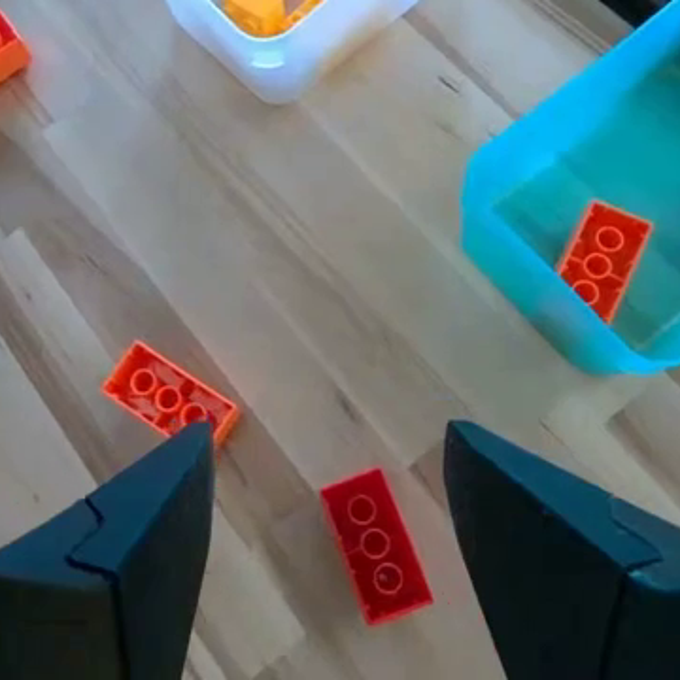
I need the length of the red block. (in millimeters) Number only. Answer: 65
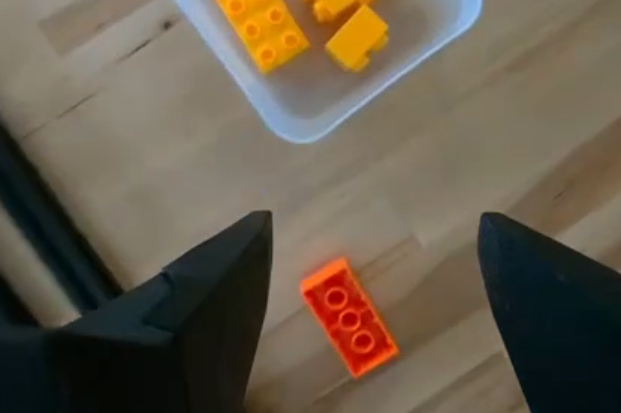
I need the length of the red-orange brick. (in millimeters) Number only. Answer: 70
